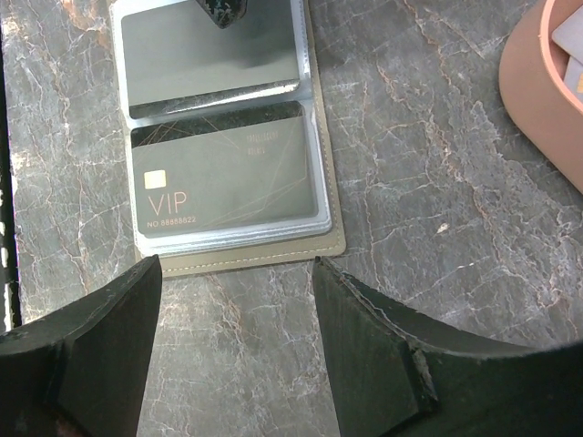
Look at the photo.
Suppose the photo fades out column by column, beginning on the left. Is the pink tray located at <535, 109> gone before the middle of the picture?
No.
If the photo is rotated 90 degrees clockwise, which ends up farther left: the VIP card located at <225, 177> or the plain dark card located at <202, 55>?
The VIP card.
